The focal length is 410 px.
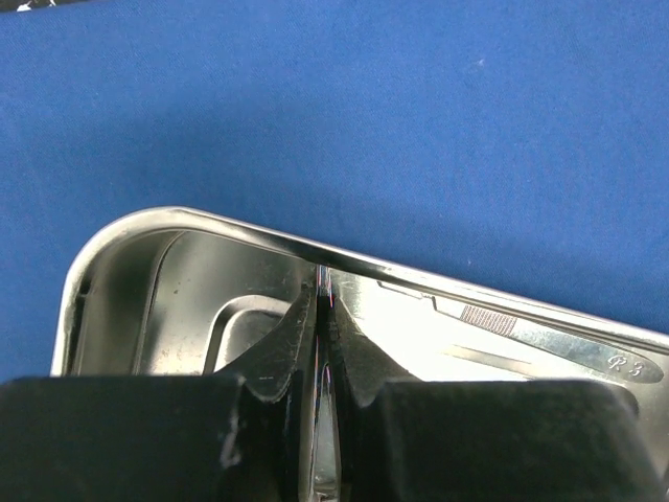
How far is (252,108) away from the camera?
0.137 m

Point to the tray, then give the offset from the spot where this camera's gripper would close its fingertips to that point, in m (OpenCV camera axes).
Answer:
(210,220), offset (-0.037, -0.030, -0.013)

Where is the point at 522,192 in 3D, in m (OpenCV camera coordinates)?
(0.069, -0.021, 0.144)

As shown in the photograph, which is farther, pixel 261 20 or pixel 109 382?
pixel 261 20

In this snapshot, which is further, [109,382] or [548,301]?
[548,301]

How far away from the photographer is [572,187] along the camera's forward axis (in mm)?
144

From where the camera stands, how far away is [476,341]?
165 millimetres

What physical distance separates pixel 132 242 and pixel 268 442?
11.2 centimetres

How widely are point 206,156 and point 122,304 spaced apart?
64mm

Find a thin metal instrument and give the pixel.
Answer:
[322, 356]

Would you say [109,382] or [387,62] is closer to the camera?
[109,382]

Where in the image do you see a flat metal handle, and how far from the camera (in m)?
(553, 340), 0.165 m

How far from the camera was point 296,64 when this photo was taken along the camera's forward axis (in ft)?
0.442

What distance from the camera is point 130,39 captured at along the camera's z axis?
0.434 feet

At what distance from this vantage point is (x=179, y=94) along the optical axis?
0.446ft

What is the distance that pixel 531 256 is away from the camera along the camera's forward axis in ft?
0.487

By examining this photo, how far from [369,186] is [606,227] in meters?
0.088

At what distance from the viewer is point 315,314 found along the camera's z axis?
123 mm

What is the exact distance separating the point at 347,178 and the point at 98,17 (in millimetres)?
96

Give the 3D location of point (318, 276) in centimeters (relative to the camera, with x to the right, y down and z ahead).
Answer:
(-0.3, 0.9, 15.2)
